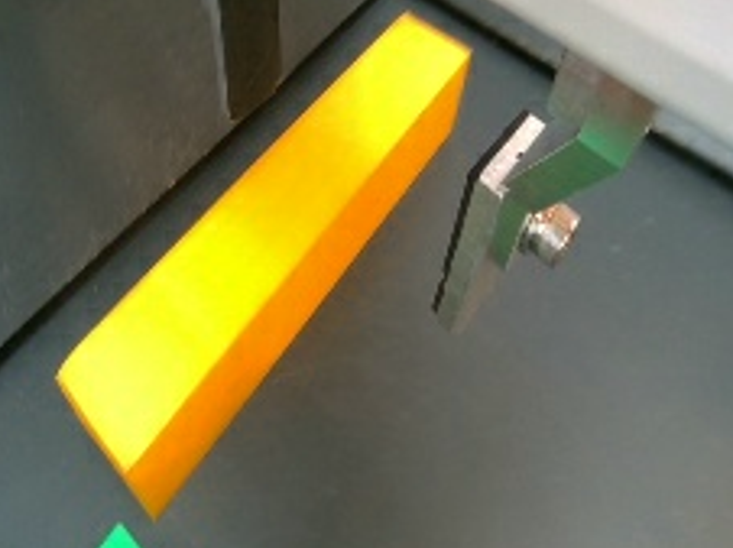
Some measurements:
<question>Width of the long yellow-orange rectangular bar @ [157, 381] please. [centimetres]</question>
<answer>5.4</answer>
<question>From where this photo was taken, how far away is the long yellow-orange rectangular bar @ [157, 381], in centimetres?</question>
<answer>15.8</answer>
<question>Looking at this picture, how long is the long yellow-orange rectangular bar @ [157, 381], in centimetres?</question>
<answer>19.8</answer>
